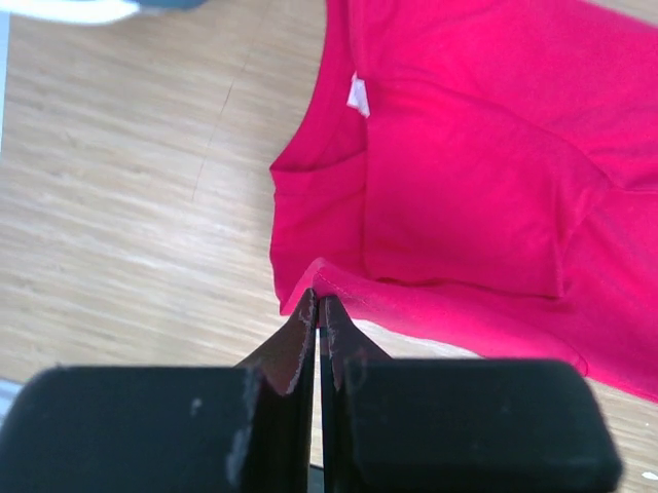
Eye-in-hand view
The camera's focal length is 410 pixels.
In this photo, does the white tag at (358,93) lie less than 0.6 metres from the point the shot was taken from? Return a boolean.
true
What depth does the camera see the surface at (249,89) at? Tell me briefly.
About 0.322 metres.
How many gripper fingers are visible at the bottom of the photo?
Two
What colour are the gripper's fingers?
Black
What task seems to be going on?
Folding a red garment
